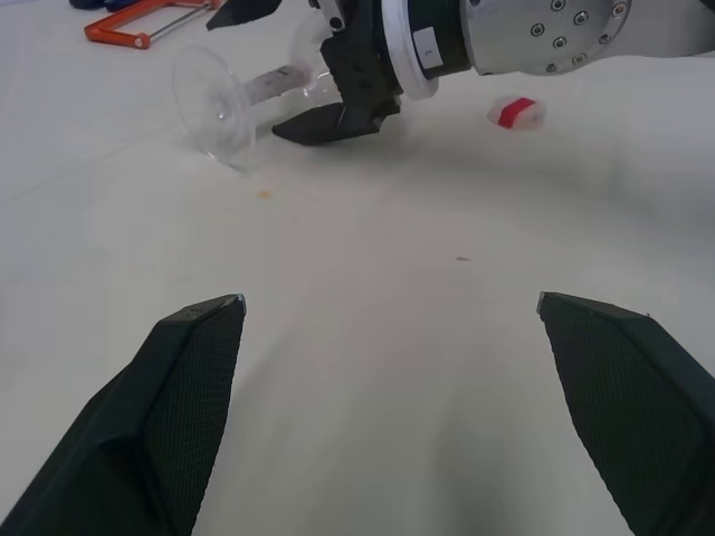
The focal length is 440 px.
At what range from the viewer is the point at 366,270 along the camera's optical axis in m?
0.211

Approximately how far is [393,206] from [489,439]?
14.1 centimetres

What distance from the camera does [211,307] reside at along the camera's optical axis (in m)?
0.089

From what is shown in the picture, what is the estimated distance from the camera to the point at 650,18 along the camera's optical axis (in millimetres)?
183

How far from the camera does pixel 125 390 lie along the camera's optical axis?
0.063 metres

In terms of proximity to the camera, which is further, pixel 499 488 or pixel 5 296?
pixel 5 296

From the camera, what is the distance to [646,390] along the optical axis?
6.8 cm

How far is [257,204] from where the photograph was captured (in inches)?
9.74

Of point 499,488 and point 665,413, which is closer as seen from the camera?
point 665,413

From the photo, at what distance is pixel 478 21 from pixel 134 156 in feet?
0.712

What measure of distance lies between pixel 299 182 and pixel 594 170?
190 mm

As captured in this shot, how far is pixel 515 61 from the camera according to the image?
8.28 inches

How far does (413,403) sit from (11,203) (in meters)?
0.242

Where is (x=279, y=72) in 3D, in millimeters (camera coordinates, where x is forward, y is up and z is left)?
(287, 126, 54)

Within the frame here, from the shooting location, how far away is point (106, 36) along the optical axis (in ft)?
1.464

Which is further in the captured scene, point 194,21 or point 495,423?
point 194,21

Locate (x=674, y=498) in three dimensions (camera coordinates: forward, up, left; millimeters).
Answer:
(63, -33, -44)

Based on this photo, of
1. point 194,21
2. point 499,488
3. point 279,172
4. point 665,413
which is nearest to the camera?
point 665,413

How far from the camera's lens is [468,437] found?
14.9 centimetres

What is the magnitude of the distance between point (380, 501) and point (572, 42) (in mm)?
202

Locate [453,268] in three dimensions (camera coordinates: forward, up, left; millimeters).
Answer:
(214, -1, -43)

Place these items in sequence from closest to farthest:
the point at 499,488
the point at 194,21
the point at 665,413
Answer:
1. the point at 665,413
2. the point at 499,488
3. the point at 194,21

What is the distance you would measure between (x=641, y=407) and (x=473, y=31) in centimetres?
18.5
